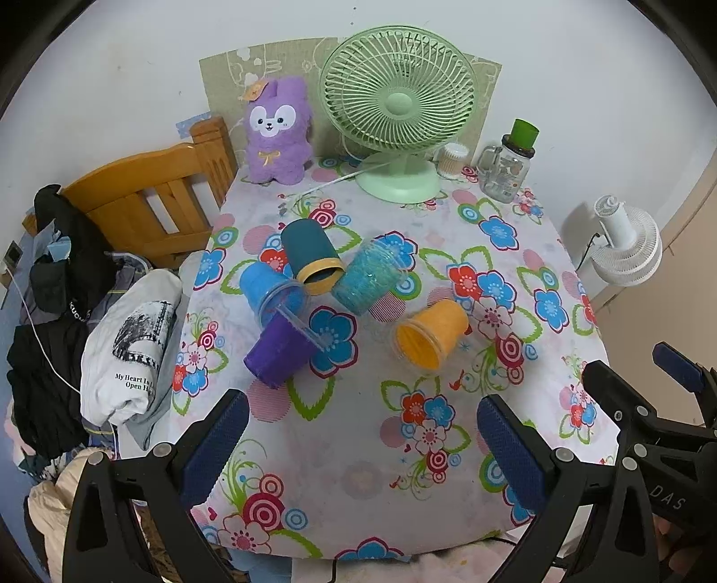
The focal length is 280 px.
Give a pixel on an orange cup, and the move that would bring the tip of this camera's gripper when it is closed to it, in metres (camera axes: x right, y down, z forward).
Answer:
[430,334], offset (0.074, -0.011, 0.155)

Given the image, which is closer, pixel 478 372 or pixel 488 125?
pixel 478 372

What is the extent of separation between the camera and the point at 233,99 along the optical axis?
39.4 cm

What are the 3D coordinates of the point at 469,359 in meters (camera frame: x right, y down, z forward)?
(0.147, 0.064, 0.349)

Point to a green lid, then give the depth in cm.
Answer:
(524, 135), 37.3 cm

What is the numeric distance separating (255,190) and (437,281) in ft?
1.31

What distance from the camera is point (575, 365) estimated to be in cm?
34.5

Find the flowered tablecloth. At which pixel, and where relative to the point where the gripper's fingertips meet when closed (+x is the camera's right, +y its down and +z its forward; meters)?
(403, 471), offset (0.050, 0.151, 0.150)

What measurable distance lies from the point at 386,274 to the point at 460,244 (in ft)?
0.63

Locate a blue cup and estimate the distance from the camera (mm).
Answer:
(271, 292), 299 mm

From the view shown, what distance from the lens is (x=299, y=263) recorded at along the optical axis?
0.35 m

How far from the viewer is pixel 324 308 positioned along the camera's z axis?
37.7 cm

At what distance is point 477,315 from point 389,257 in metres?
0.16

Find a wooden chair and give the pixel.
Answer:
(123, 215)

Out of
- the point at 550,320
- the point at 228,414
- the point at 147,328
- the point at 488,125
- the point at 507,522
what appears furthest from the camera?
the point at 488,125

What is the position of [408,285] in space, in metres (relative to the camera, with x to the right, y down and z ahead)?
(0.070, -0.039, 0.399)

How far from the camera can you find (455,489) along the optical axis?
26.9 centimetres

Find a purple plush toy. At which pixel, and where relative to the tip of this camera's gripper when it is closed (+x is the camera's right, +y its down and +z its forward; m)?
[278, 135], offset (-0.150, -0.358, 0.281)

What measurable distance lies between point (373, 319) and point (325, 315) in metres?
0.07

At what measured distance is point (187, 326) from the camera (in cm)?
35.2

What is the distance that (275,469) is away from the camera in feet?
0.90

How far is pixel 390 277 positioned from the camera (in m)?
0.34

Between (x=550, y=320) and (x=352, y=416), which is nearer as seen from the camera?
(x=352, y=416)
